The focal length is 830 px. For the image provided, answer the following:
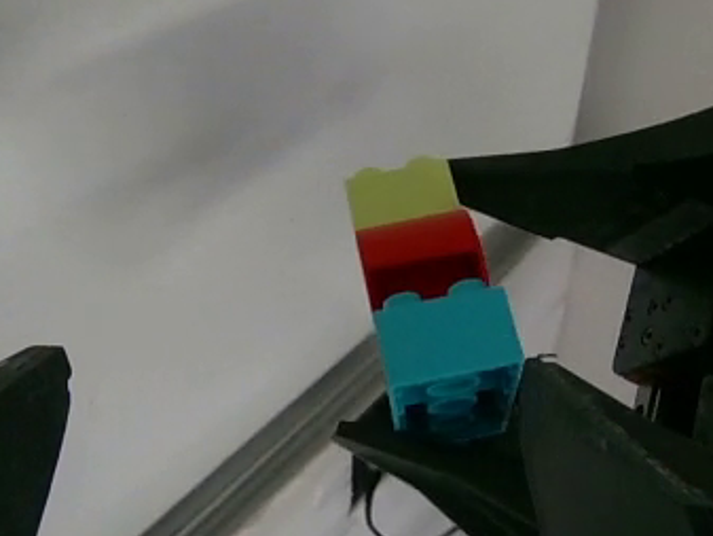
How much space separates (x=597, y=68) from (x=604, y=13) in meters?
0.05

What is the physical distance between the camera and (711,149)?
21.5 cm

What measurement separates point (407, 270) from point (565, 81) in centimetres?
54.6

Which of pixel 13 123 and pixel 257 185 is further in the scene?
pixel 257 185

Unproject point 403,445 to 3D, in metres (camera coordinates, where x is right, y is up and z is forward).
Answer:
(0.012, -0.047, 0.220)

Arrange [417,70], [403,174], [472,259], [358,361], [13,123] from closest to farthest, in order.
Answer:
[472,259] < [403,174] < [13,123] < [417,70] < [358,361]

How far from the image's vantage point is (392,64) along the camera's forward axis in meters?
0.48

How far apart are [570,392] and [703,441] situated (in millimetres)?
106

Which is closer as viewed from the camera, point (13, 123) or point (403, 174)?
point (403, 174)

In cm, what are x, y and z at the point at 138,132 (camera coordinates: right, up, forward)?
(-9.0, 5.6, 34.1)

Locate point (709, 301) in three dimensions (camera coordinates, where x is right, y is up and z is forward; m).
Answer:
(0.096, -0.009, 0.230)

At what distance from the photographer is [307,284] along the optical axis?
49.7 centimetres

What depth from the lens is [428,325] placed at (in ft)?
0.64

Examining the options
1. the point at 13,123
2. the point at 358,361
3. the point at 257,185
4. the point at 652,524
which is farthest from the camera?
the point at 358,361

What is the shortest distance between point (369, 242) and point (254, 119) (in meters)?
0.19

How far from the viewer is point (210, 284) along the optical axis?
0.42m

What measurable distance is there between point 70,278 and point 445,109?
300 millimetres

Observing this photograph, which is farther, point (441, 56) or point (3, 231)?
point (441, 56)

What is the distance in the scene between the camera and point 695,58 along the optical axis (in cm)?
72.3

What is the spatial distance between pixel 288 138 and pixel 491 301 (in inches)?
9.88

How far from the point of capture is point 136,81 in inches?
12.99

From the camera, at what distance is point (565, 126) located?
29.98 inches

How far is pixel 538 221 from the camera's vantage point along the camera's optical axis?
0.27 metres
